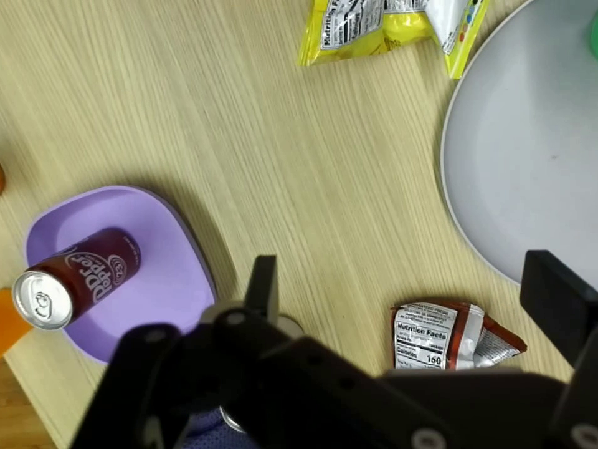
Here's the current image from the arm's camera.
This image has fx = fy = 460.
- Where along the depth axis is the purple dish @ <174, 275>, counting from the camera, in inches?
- 18.3 inches
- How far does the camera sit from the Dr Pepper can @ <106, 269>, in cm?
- 41.4 centimeters
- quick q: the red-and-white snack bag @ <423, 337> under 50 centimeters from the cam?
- yes
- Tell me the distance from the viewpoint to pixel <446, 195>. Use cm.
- 37.5 centimeters
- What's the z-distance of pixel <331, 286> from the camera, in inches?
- 17.2 inches
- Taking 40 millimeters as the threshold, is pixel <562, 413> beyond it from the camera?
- yes
